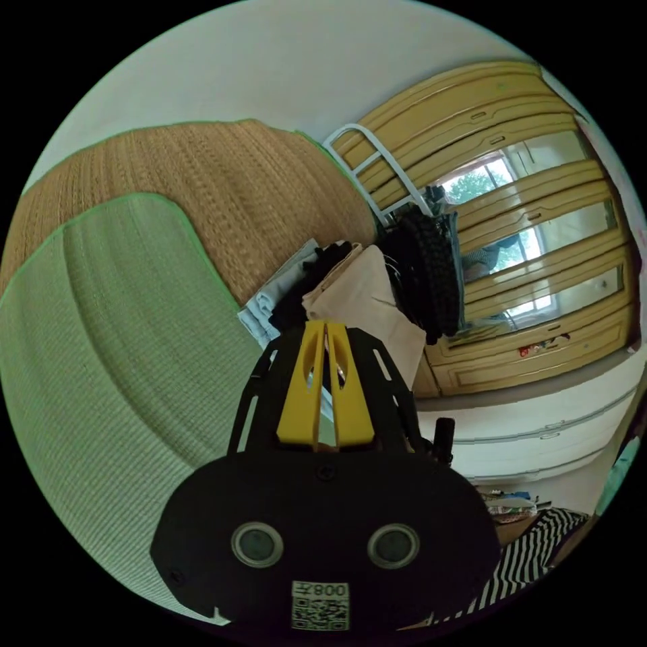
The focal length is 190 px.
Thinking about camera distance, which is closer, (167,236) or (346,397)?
(346,397)

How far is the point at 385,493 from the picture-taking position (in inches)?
1.60

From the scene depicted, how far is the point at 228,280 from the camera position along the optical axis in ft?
1.184

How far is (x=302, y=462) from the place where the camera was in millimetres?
49

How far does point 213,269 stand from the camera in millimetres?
339

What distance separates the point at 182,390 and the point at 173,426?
0.070 metres

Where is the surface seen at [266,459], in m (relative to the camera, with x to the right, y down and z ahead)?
(-0.019, 0.040, 0.050)

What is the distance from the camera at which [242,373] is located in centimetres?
34.6

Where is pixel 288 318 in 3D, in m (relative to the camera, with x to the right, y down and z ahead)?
(-0.064, -0.021, 0.312)

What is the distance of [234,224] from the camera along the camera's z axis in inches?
15.00

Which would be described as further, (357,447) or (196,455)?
(196,455)

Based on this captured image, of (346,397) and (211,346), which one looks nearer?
(346,397)

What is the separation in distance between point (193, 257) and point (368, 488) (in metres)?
0.435

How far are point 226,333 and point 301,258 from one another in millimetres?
256

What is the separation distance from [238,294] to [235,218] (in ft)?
0.655

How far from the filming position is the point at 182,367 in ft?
0.904

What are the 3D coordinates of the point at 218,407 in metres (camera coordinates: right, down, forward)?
(-0.204, 0.142, 0.302)

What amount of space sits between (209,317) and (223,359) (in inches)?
3.33

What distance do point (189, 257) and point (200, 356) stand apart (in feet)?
0.651

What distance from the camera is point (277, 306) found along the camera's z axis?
0.318 metres

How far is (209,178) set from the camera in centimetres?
33.9
